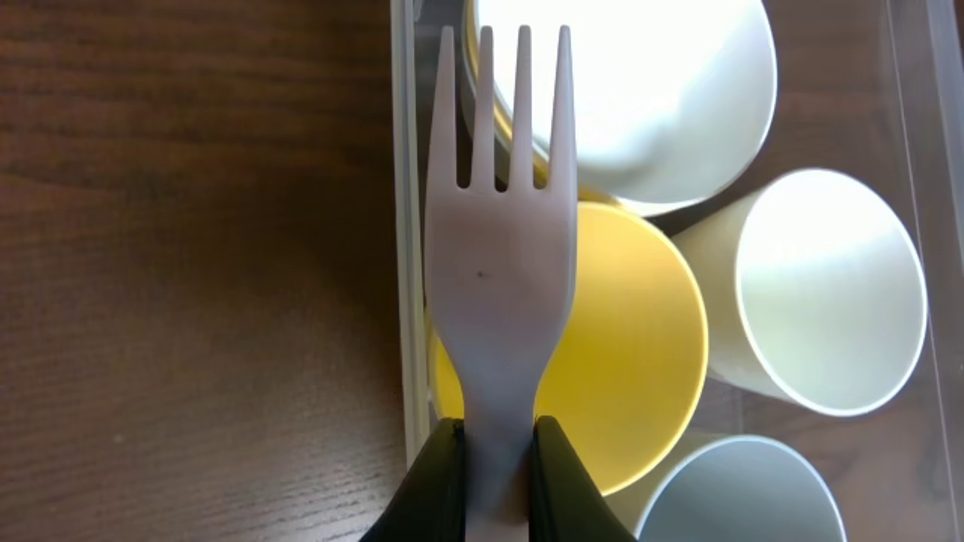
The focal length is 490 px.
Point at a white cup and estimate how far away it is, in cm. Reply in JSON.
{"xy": [802, 256], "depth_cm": 19.0}
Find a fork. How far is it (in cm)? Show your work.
Location: (497, 291)
Opposite edges: (427, 283), (573, 283)
Apparent size = 573 − 427 = 146 px
True size ≈ 2.5 cm
Depth = focal length × true size ÷ apparent size = 490 × 2.5 ÷ 146 = 8.4 cm
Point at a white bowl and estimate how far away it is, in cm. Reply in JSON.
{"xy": [674, 59], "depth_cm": 20.9}
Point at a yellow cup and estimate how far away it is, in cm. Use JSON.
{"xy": [621, 386], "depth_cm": 14.6}
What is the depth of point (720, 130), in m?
0.193
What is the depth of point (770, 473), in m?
0.155
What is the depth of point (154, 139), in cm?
17.9
